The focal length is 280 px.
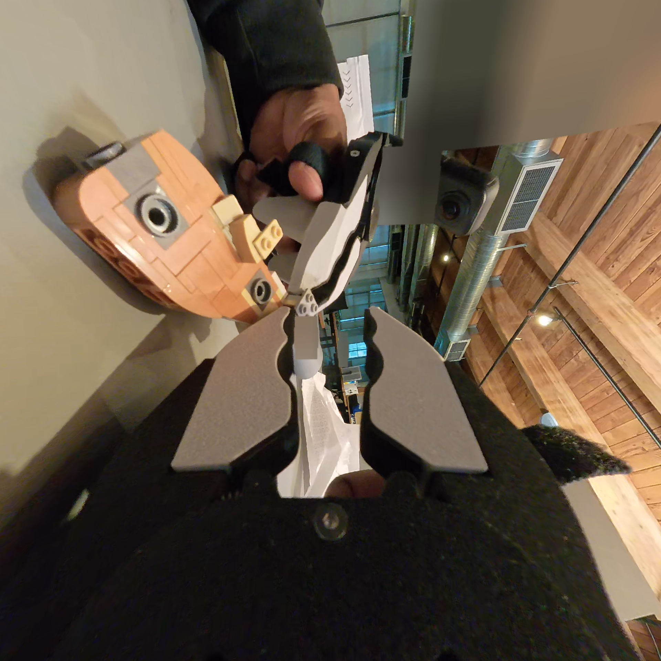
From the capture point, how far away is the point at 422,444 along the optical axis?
6.7 centimetres

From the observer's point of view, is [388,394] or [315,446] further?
[315,446]

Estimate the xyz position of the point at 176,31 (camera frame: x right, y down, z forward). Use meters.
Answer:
(-0.091, -0.177, 0.164)

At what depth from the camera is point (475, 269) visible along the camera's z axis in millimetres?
3443

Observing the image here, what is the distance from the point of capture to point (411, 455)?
0.065m

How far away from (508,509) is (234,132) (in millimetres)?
315

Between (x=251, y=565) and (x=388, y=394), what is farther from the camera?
(x=388, y=394)

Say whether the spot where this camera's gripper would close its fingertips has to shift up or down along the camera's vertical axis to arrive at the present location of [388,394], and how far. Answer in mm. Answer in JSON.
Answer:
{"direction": "down", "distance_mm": 28}

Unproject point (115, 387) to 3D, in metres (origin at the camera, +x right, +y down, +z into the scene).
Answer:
(-0.067, 0.018, 0.087)

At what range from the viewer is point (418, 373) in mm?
88

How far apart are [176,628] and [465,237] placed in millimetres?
5234

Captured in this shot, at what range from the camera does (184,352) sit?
0.411ft

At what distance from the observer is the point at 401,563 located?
4.5cm

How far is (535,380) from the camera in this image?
3.380m

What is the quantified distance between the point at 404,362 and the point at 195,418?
65 mm

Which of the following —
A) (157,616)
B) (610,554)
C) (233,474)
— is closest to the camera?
(157,616)

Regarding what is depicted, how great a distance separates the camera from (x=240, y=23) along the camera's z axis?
18.2 centimetres

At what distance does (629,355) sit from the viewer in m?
2.155

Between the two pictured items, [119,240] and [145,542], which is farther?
[119,240]

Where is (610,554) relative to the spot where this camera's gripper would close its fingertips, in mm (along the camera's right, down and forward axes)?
(512, 419, 364)

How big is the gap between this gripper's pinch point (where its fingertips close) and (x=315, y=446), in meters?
0.268

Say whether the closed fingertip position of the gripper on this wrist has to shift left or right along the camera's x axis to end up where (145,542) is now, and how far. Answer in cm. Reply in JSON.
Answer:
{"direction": "left", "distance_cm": 3.3}

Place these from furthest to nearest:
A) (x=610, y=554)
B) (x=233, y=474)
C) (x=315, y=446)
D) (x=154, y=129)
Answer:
(x=610, y=554)
(x=315, y=446)
(x=154, y=129)
(x=233, y=474)

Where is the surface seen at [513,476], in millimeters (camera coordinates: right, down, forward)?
(40, 32, 61)

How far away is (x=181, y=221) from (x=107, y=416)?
6.3 cm

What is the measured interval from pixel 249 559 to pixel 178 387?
0.052 metres

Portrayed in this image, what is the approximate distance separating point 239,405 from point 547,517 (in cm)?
7.3
